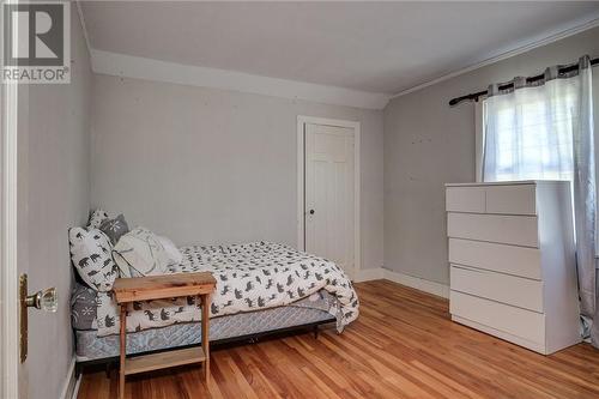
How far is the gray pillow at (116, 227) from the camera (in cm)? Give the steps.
Edge pixels: (103, 232), (123, 215)
True size ≈ 21.4 cm
Size in pixels = √((123 - 103)² + (232 - 215)²) = 26 px
Focal length ≈ 340 px
Distance = focal length × true size / size in pixels = 340 × 21.4 / 26 = 279.8 cm
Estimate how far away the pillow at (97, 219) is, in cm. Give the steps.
Edge pixels: (88, 217), (109, 217)
True size ≈ 17.9 cm
Size in pixels = 109 - 88 = 21 px
Distance = focal length × true size / size in pixels = 340 × 17.9 / 21 = 289.8 cm
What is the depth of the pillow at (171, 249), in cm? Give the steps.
Edge pixels: (161, 236), (178, 263)
True size ≈ 28.7 cm
Size in pixels = √((178 - 161)² + (263 - 236)²) = 32 px
Distance = focal length × true size / size in pixels = 340 × 28.7 / 32 = 304.9 cm
